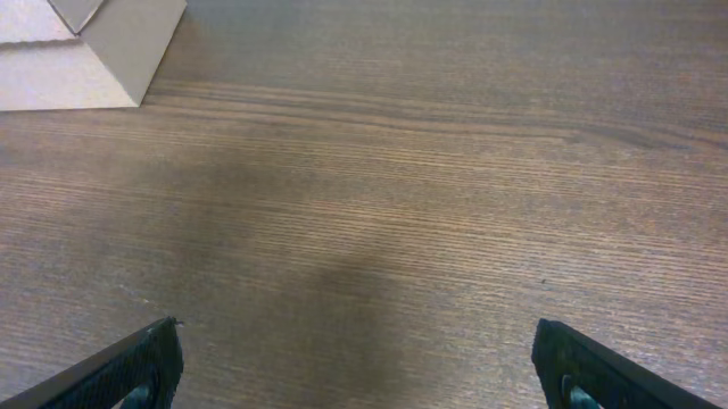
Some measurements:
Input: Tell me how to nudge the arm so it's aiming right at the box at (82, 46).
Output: To aim the arm at the box, jog it 177 millimetres left and 66 millimetres up.
